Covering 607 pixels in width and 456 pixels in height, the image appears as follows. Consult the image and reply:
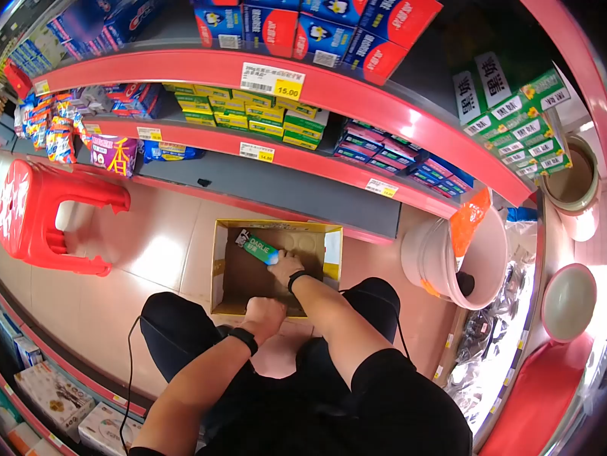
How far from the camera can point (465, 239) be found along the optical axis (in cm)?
47.0

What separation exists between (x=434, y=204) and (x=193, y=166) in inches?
25.25

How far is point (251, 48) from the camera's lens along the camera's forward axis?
0.162m

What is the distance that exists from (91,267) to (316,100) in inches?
38.22

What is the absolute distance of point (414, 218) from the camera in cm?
77.8

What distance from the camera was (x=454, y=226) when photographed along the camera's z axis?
0.466m

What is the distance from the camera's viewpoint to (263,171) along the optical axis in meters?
0.645

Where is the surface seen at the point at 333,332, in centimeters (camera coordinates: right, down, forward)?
(5.1, 17.1, 35.6)

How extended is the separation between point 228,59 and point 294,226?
0.488 m

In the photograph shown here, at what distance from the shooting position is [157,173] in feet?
1.982

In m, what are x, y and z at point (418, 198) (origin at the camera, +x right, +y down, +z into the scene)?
(0.239, -0.060, 0.438)

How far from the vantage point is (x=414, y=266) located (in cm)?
76.2

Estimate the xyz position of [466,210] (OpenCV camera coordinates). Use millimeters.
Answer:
(375, -39, 438)

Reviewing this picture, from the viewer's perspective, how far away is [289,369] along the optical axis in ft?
2.385

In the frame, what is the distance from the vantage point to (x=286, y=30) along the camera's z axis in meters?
0.138
